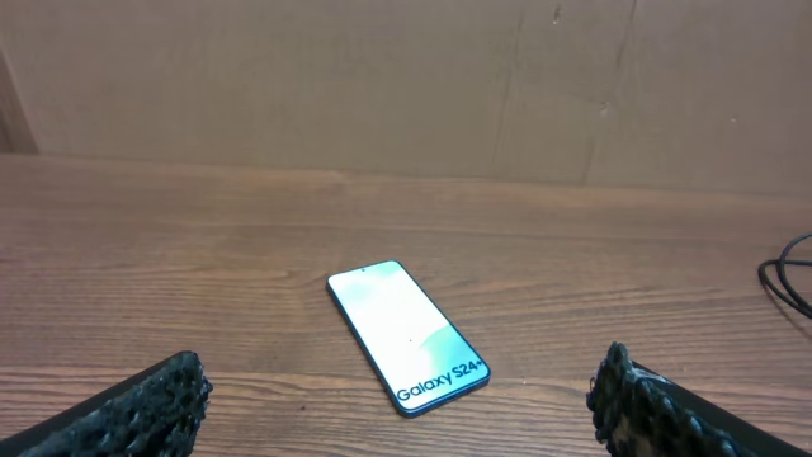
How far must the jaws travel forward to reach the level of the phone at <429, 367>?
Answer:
approx. 5.9 inches
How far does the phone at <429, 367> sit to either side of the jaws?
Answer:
right 0.6 inches
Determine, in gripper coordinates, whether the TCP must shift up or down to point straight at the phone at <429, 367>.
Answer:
down
